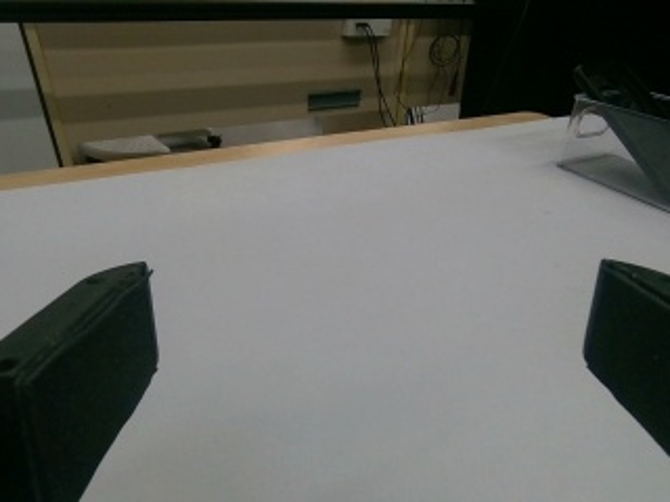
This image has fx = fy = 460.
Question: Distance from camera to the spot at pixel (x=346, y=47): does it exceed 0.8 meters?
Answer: yes

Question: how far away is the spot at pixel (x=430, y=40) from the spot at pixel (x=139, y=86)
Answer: 1.04 meters

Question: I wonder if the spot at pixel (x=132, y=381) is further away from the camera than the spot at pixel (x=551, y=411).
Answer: no

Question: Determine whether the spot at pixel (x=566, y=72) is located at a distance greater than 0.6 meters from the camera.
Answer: yes

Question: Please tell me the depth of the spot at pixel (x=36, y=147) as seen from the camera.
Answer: 1.25 meters

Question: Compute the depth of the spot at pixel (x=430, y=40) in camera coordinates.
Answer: 1.68 meters

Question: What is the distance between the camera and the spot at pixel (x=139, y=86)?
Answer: 1.31 meters

